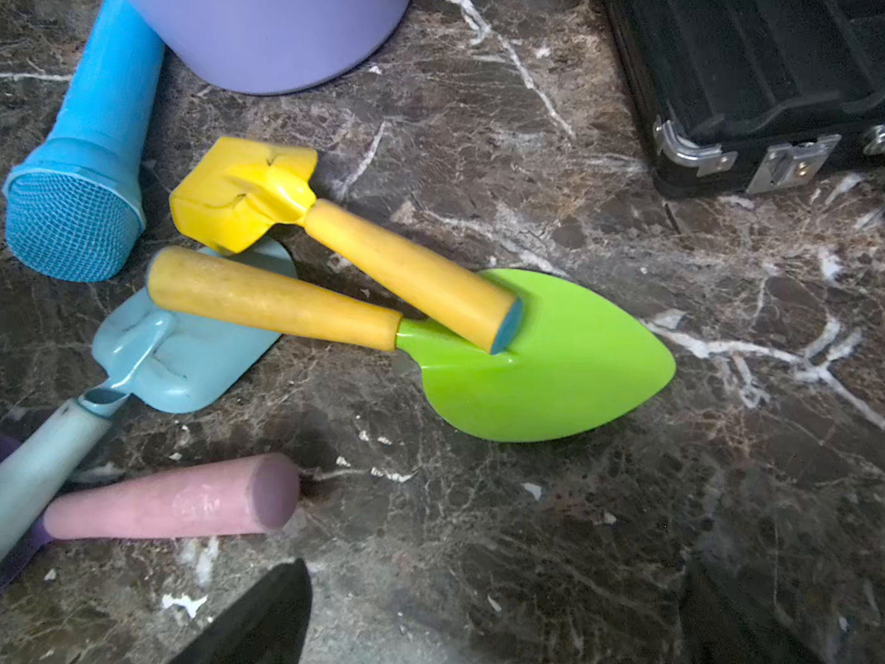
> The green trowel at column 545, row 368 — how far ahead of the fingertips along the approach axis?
92 mm.
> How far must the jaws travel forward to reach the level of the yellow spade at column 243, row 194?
140 mm.
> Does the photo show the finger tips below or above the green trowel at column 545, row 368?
Below.
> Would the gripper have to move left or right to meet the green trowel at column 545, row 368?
Right.
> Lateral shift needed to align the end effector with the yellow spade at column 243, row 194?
Left 116 mm.
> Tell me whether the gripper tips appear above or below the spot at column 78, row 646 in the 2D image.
Above.
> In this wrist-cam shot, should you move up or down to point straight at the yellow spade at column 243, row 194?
Up.
